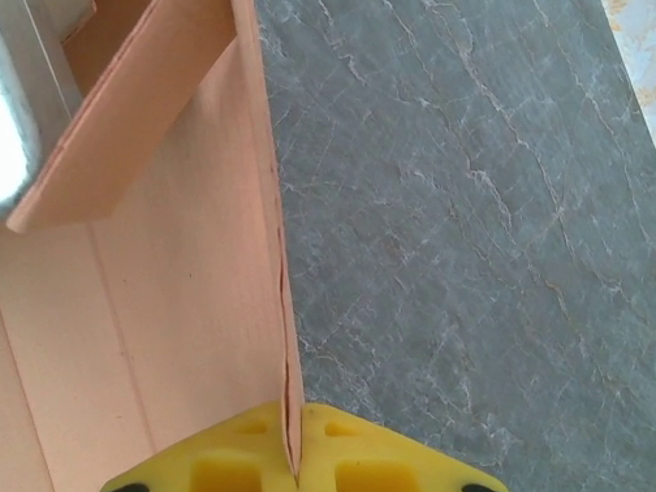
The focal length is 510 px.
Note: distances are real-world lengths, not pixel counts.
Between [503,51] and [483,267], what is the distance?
12.6cm

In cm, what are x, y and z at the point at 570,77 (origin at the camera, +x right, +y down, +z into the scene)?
(15.1, -10.5, 32.1)

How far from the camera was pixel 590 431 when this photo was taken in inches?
12.39

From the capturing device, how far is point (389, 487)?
7.4 centimetres

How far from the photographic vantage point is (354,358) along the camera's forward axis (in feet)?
0.796

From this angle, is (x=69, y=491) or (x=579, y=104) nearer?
(x=69, y=491)

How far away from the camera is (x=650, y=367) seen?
13.54 inches

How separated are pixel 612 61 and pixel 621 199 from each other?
92 millimetres

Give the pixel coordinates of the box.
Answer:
(195, 294)

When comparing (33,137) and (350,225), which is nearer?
(33,137)

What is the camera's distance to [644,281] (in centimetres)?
34.5

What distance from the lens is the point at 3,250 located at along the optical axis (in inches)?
6.46

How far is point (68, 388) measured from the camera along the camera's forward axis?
6.96 inches

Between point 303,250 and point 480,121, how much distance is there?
13.0 centimetres

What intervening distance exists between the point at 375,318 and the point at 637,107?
0.248m

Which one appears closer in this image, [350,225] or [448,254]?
[350,225]

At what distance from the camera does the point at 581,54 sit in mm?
326

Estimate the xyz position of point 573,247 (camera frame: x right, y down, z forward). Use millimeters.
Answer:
(149, 1, 315)
